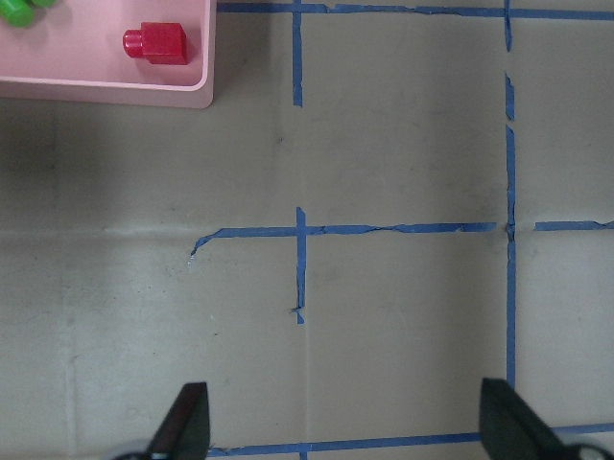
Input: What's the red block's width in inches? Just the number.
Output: 1.6
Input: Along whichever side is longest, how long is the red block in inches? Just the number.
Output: 2.4
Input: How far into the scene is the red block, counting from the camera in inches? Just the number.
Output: 17.2
